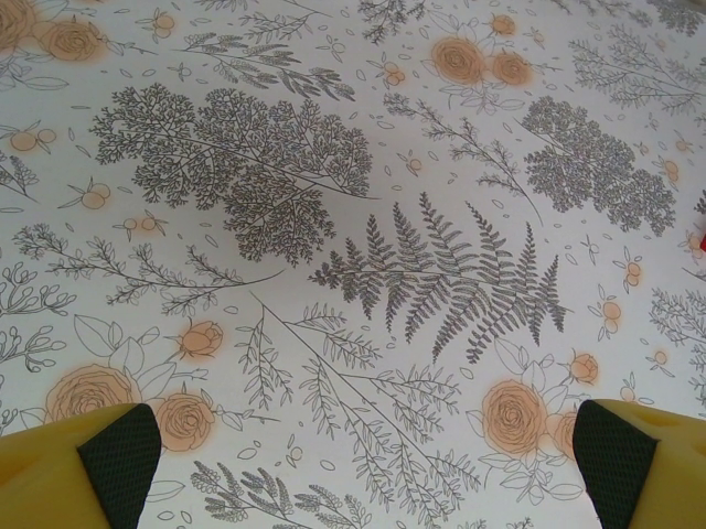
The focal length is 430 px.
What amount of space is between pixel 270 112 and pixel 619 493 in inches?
9.66

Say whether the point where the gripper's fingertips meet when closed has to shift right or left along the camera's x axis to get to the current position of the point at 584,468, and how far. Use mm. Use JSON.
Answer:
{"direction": "right", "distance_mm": 47}

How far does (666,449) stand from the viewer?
2.64 inches

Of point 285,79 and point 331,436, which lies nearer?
point 331,436

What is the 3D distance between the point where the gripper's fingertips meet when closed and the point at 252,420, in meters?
0.135

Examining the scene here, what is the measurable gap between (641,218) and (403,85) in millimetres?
191

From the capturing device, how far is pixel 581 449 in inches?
3.58

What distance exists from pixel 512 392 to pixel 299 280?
0.136 meters

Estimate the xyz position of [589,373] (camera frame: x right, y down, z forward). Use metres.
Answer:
(0.141, 0.065, 0.258)

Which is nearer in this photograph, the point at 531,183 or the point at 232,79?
the point at 232,79

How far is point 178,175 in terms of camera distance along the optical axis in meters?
0.235

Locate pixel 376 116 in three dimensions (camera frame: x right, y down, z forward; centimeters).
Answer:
(1.3, -9.5, 27.4)

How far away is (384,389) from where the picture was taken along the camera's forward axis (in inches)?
9.00

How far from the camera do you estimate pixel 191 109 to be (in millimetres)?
248

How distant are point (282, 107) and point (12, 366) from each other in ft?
0.635

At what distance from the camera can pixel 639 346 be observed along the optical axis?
0.888ft

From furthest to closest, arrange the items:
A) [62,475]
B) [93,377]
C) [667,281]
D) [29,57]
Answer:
1. [667,281]
2. [29,57]
3. [93,377]
4. [62,475]

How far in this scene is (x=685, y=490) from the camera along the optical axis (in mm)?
63

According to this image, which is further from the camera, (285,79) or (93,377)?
(285,79)

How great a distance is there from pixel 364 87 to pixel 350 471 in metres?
0.228

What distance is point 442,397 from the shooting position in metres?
0.234

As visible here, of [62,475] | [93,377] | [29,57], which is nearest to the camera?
[62,475]

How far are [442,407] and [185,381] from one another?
0.134 metres

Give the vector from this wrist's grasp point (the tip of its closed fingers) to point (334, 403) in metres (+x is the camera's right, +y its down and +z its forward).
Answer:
(-0.013, 0.037, 0.127)

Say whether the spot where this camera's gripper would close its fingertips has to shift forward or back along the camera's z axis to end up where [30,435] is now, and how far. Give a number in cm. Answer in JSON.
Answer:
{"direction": "back", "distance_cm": 1.8}

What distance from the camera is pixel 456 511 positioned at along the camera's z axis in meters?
0.220

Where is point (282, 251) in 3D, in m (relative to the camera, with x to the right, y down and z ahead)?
(-0.041, -0.007, 0.237)
